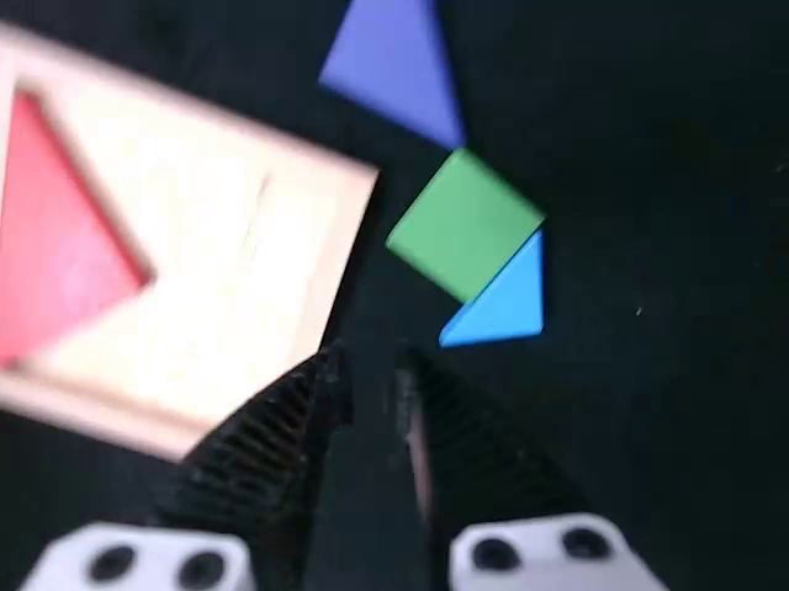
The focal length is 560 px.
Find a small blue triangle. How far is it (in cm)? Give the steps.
Location: (503, 303)
Opposite edges: (488, 284), (540, 333)
Apparent size = √((540 − 488)² + (333 − 284)²) = 71 px
Physical size ≈ 2.6 cm
Distance from the camera = focal length × physical size / apparent size = 560 × 2.6 / 71 = 20.5 cm
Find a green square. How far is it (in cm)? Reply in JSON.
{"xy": [464, 224], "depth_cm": 18.4}
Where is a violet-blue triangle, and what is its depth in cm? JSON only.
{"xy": [392, 62], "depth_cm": 17.2}
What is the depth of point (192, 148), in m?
0.18
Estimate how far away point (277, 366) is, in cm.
20.8
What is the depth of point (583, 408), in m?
0.21
